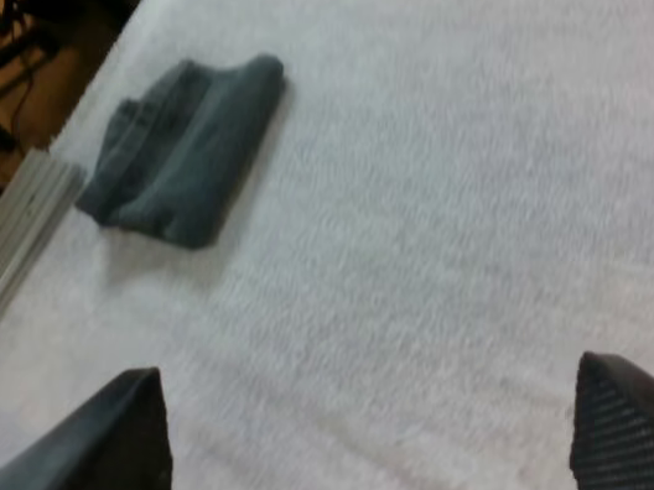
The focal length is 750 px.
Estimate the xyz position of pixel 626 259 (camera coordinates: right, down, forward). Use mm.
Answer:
(161, 8, 410)

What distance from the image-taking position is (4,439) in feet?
1.93

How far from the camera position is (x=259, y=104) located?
0.58m

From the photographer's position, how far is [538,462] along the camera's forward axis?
1.268ft

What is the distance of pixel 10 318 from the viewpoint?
2.137ft

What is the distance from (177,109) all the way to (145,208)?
9.5 centimetres

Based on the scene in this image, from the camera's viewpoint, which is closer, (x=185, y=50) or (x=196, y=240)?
(x=196, y=240)

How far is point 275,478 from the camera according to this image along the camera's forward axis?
0.46 meters

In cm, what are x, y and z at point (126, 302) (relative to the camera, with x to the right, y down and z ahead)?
(-15.6, 4.5, 58.8)

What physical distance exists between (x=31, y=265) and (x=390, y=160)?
1.136ft

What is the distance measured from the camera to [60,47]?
84.43 inches

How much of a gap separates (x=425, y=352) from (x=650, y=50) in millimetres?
226

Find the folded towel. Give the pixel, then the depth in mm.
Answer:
[188,149], 600 mm

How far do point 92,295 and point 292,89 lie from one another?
231 millimetres

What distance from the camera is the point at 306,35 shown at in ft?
2.04

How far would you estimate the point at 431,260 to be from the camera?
46.9 cm

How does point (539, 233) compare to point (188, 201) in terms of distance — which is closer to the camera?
point (539, 233)

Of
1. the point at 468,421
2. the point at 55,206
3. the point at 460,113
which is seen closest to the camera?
the point at 468,421
